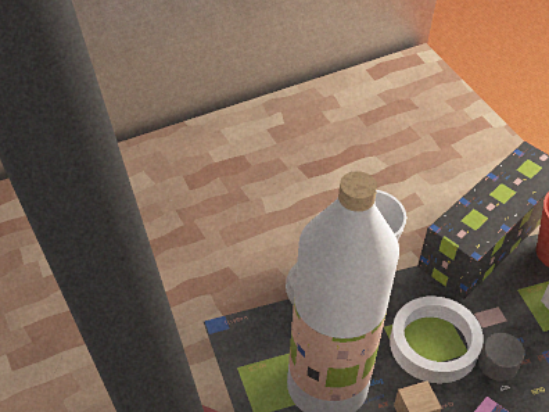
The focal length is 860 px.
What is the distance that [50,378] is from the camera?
36.15 inches

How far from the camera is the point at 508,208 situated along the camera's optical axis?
39.55 inches

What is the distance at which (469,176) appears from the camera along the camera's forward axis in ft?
3.74

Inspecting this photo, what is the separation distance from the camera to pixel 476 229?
98.1cm

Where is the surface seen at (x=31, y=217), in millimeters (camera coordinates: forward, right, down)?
(497, -139, 6)

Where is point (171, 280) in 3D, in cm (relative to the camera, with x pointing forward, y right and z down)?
(101.0, -12.1, 8.8)

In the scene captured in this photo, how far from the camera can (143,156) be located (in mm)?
1147

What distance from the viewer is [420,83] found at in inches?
49.81

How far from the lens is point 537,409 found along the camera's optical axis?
908 mm

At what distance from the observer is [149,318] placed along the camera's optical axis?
56.5cm

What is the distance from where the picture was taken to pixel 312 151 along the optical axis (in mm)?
1163

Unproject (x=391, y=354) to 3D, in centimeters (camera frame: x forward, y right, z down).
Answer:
(95.0, 13.0, 16.5)
